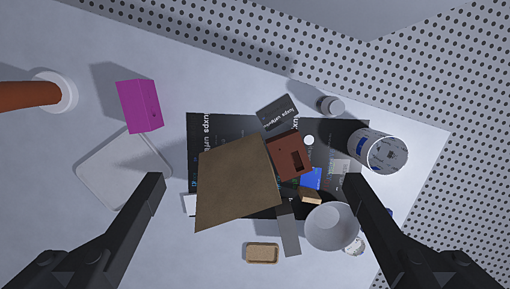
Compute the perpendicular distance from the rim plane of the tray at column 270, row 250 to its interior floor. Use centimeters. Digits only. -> 0.8
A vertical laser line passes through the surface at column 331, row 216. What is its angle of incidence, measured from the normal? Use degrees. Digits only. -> 0
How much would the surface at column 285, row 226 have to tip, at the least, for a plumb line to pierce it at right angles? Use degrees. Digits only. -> 0
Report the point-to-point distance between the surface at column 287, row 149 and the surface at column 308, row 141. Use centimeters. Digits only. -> 7.1
